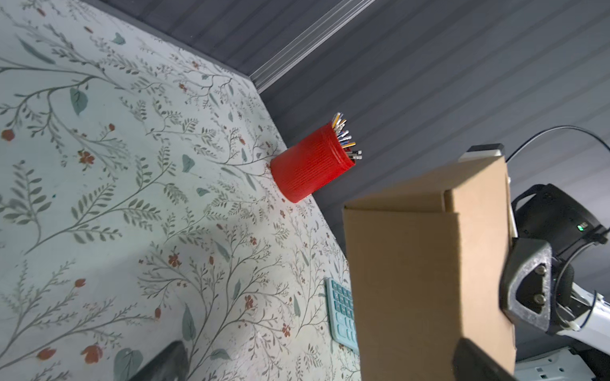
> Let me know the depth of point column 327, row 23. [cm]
approx. 71.7 cm
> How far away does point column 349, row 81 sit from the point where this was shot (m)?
approx. 0.734 m
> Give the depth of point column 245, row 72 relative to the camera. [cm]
approx. 76.6 cm
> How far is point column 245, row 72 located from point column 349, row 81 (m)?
approx. 0.287 m
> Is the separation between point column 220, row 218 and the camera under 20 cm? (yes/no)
no
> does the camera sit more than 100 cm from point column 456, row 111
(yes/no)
no
